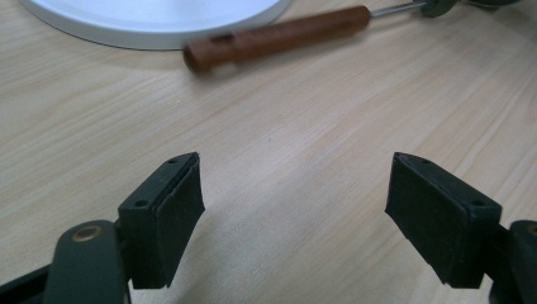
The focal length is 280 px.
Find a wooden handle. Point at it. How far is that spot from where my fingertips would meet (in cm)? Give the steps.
Where the fingertips would meet: pixel (292, 170), depth ≈ 11.4 cm
Wooden handle: pixel (248, 44), depth ≈ 16.2 cm
Forward = object depth - fingertip depth = 16.2 - 11.4 = 4.8 cm
Right of the fingertips ≈ -2.1 cm
Down from the fingertips ≈ -7.1 cm
Straight-line distance = sqrt(forward^2 + right^2 + down^2) = sqrt(4.8^2 + (-2.1)^2 + (-7.1)^2) = 8.8 cm
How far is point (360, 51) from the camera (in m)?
0.191
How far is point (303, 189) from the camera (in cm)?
13.6
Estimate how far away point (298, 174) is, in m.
0.140
